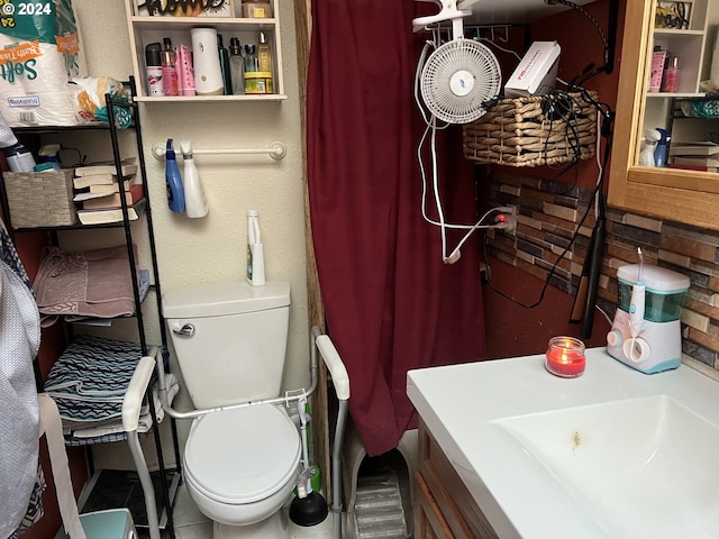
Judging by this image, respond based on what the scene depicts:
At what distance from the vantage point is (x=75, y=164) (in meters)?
1.80

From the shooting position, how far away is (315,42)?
151 centimetres

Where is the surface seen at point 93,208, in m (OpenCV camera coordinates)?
(-0.77, -0.18, 1.57)

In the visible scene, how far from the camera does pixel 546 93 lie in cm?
132

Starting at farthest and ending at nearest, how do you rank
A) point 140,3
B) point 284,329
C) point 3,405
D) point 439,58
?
1. point 284,329
2. point 140,3
3. point 439,58
4. point 3,405

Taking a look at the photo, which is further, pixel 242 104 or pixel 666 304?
pixel 242 104

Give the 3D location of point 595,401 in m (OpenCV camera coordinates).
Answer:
(0.46, 0.26, 1.05)

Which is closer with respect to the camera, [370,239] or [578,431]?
[578,431]

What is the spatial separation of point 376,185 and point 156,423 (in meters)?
1.03

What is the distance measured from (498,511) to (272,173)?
1459 mm

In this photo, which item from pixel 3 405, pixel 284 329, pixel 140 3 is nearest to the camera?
pixel 3 405

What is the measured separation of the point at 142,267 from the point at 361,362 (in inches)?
34.1

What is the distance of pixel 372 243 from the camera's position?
168 centimetres

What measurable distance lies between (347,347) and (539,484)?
0.92 m

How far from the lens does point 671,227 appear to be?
1147mm

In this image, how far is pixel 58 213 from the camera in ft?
4.96

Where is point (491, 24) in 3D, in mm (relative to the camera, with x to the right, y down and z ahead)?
(374, -695, 1531)

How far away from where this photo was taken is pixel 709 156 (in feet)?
3.01

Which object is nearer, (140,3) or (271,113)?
(140,3)

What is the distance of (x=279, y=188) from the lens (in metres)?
1.98

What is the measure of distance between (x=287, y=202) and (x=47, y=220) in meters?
0.78

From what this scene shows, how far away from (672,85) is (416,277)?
930 millimetres

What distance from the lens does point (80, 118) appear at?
58.6 inches
